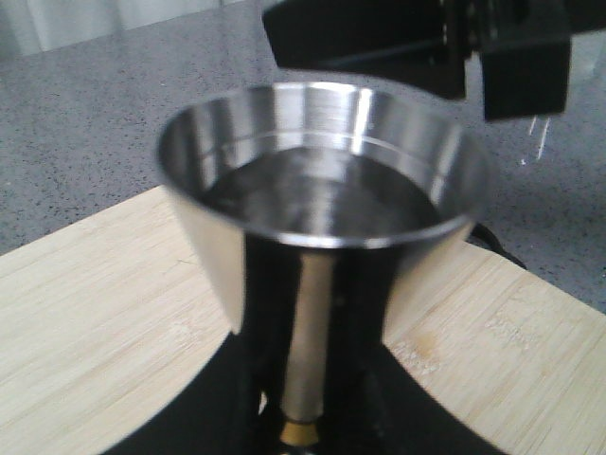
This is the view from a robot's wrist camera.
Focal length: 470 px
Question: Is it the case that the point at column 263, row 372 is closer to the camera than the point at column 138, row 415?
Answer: Yes

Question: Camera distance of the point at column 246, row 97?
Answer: 0.088 m

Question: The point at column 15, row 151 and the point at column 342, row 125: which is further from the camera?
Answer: The point at column 15, row 151

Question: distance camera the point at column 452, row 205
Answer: 0.081 m

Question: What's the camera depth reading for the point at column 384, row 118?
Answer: 0.090 m

